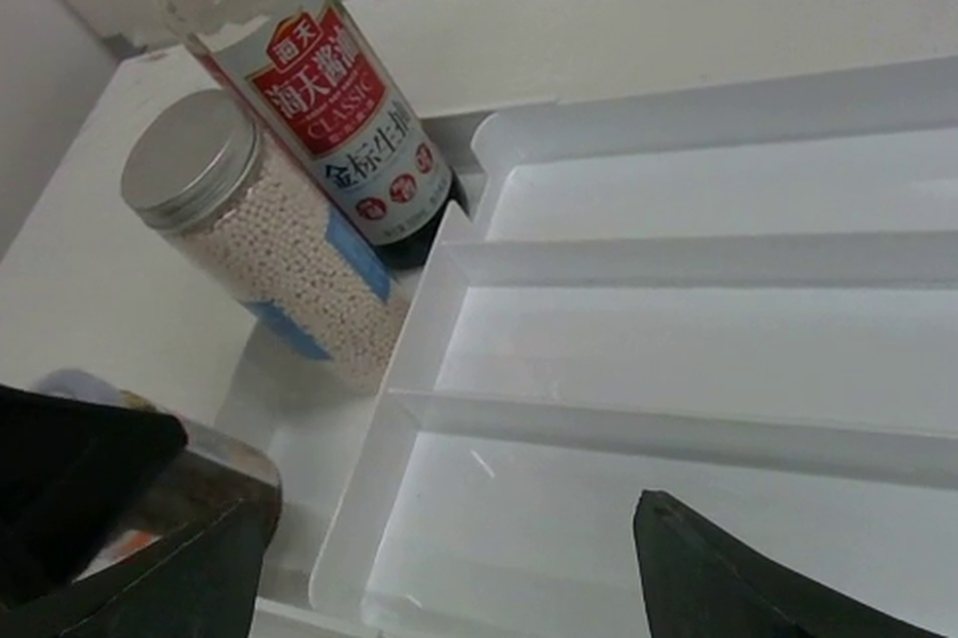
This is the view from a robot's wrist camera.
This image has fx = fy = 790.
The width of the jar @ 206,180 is 0.055 m.
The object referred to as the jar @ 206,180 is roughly 0.139 m long.
